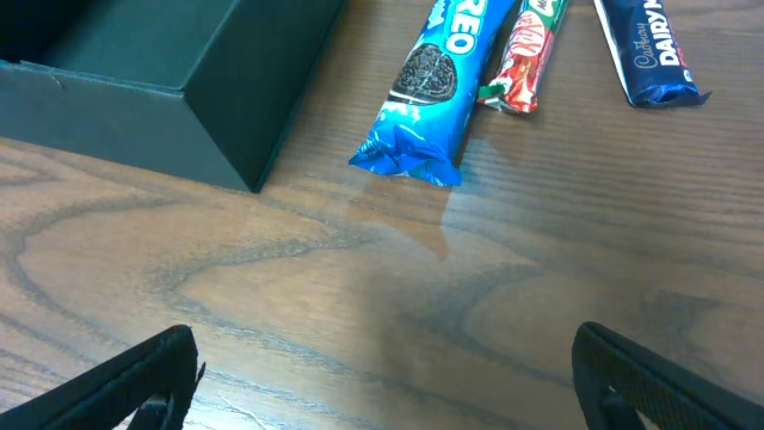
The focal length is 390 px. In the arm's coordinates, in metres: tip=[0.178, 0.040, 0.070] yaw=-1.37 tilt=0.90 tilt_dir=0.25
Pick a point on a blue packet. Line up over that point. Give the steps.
Blue packet: pixel (648, 59)
Where the gripper would land: (390, 379)
Gap right in the image ≈ 0.146 m
Gap up in the image ≈ 0.163 m
Image right, in the arm's axes = (cos(yaw), sin(yaw)) = (cos(-1.37), sin(-1.37)) = (0.199, -0.980)
Image up, in the arm's axes = (-sin(yaw), cos(yaw)) = (0.980, 0.199)
Move = gap right × image right + gap up × image up = 0.146 × (0.199, -0.980) + 0.163 × (0.980, 0.199) = (0.189, -0.111) m
Goal = tip + move = (0.178, 0.040) + (0.189, -0.111) = (0.367, -0.071) m
Length of the move = √(0.189² + (-0.111)²) = 0.219 m
Lined up before the move (within 0.02 m)? 0.219 ≥ 0.02, so no
